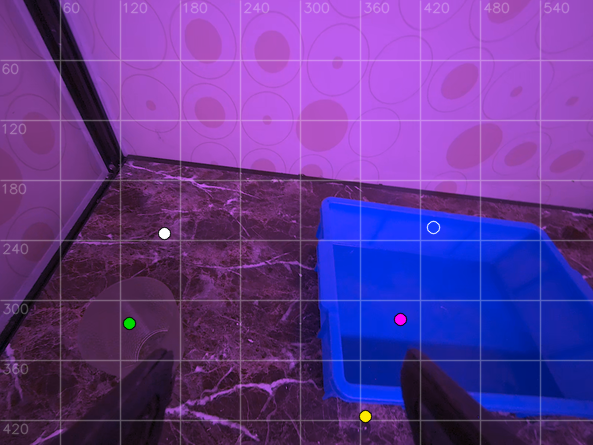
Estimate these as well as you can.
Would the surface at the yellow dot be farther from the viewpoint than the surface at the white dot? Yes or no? No
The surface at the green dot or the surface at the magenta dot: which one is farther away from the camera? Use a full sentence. Of the surface at the green dot and the surface at the magenta dot, the one farther from the camera is the surface at the magenta dot.
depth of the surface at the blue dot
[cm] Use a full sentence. The distance between the lens and the surface at the blue dot is 41.2 cm.
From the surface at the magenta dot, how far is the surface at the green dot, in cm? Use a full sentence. The actual distance between the surface at the magenta dot and the surface at the green dot is close to 35.0 cm.
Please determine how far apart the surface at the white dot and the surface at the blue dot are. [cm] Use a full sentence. Between the surface at the white dot and the surface at the blue dot, the distance is 44.3 cm.
